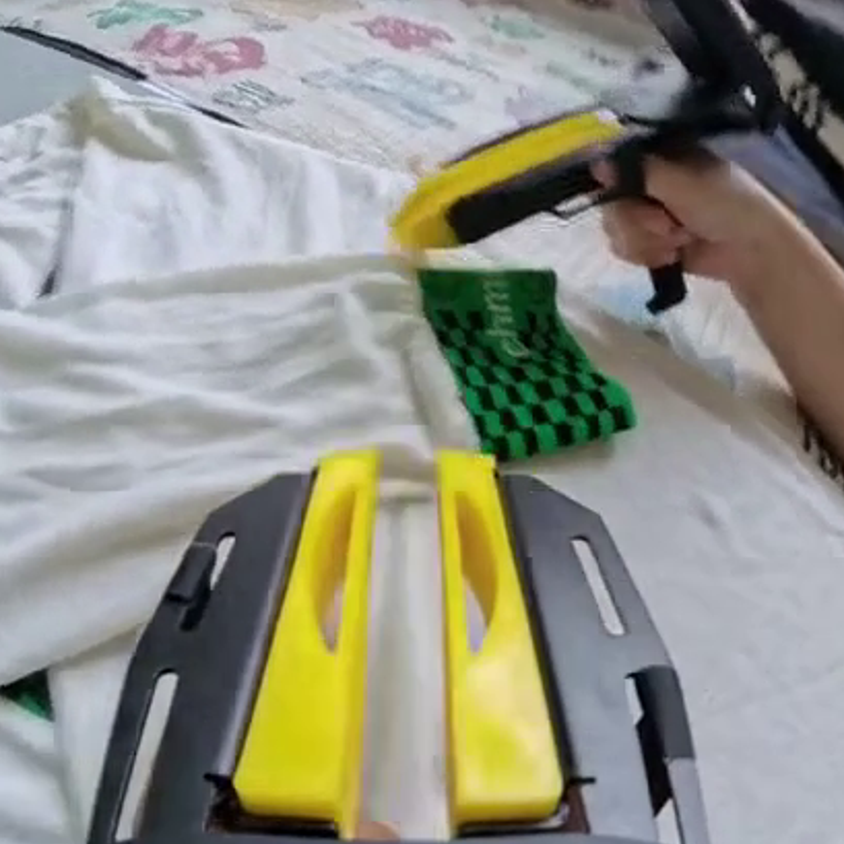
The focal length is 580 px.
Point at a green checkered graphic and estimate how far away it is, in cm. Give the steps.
Position in the image: (506, 339)
Edges: (491, 270), (566, 449)
Apparent size = √((566 − 491)² + (449 − 270)²) = 194 px
Real size ≈ 13.0 cm
Depth = focal length × real size ÷ apparent size = 580 × 13.0 ÷ 194 = 38.9 cm
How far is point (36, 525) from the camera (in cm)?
26.0
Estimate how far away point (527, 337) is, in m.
0.38
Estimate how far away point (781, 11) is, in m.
0.54
